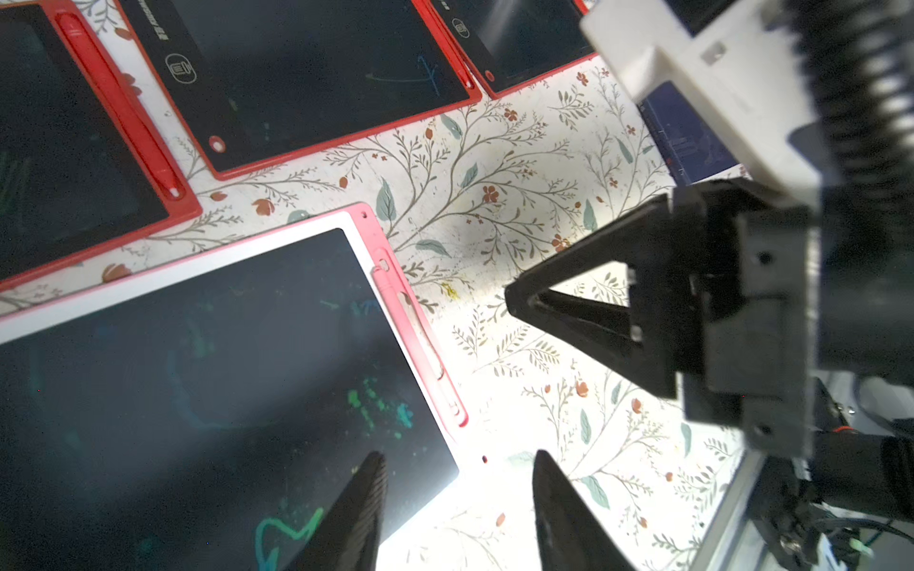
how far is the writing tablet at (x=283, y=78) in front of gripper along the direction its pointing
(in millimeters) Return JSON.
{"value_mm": 194}
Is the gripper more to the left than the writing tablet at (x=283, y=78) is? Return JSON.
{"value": false}
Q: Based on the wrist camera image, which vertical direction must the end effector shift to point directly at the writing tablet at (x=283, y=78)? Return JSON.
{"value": "up"}
